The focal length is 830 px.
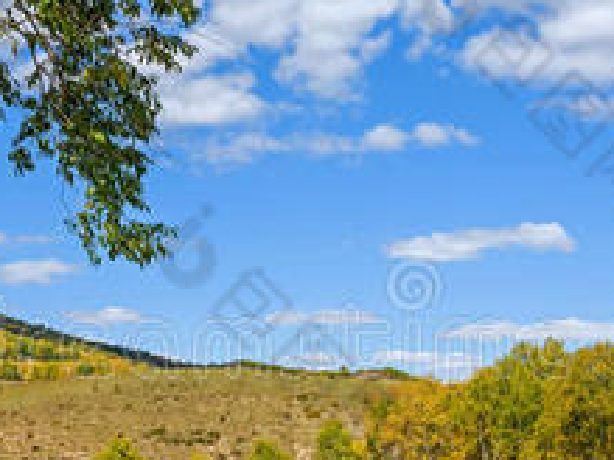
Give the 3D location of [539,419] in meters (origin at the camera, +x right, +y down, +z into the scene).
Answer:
(18.40, 15.18, 65.45)

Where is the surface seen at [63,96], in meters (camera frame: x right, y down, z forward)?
(-2.17, -1.15, 7.46)

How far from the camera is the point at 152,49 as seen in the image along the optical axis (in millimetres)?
7690

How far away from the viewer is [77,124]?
7318mm

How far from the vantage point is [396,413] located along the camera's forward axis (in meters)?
74.1

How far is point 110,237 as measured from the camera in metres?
7.07

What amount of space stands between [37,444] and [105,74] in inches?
2963

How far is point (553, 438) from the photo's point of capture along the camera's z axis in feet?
212

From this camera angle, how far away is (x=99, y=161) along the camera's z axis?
729 centimetres

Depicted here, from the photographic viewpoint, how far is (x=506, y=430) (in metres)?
68.3

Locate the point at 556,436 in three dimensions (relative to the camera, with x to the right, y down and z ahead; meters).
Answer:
(19.51, 16.32, 64.61)

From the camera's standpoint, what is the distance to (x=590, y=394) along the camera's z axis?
6475cm

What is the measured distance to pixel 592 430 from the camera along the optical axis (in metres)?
66.2
